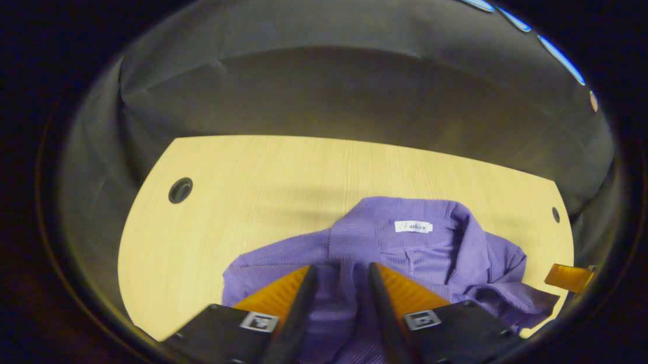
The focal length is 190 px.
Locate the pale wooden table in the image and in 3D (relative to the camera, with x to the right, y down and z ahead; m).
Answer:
(247, 179), at (-0.121, -0.005, 0.280)

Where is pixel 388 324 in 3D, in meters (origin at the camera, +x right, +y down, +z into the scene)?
(0.029, 0.077, 0.060)

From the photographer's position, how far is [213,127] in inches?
14.06

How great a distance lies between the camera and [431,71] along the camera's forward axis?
0.191 m

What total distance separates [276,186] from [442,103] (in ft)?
1.001

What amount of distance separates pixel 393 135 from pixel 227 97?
0.329 meters

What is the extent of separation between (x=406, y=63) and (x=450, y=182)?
233mm

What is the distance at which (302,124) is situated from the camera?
1.095ft

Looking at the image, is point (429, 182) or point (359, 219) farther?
point (429, 182)

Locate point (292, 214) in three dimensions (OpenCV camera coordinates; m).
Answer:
(-0.042, 0.048, 0.240)

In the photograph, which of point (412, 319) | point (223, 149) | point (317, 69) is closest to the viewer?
point (412, 319)

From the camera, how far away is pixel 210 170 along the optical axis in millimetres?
296

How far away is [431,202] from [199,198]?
0.347 meters

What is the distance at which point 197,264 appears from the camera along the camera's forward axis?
7.25 inches

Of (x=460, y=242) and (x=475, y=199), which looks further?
(x=475, y=199)

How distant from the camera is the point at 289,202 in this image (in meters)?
0.253

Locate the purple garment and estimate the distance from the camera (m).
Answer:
[428,250], 0.189 m

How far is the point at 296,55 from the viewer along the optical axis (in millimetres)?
217

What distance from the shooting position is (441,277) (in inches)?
6.50
